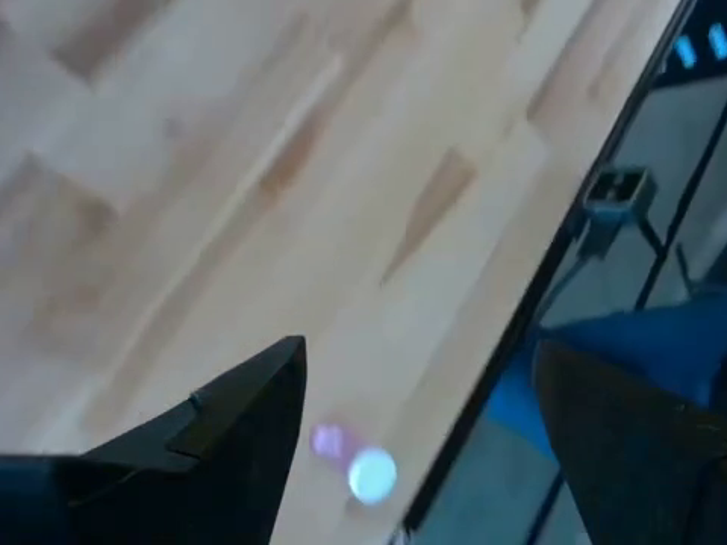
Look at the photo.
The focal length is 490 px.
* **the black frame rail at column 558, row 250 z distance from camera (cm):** 42.1
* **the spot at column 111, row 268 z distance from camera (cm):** 25.3
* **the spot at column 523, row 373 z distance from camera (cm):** 42.6
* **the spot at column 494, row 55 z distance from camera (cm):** 36.3
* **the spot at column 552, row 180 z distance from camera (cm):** 41.1
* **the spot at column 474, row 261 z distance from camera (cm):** 37.7
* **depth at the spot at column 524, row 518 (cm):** 157.9
